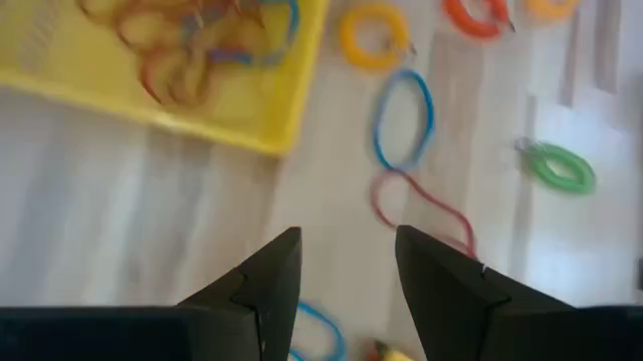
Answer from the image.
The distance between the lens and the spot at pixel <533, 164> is 250 millimeters.
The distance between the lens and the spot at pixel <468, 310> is 64 millimeters.
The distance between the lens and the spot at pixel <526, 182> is 249 millimeters.
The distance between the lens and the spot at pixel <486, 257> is 234 millimeters.
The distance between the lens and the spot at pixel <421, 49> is 240 millimeters.
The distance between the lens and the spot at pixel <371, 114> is 225 millimeters.
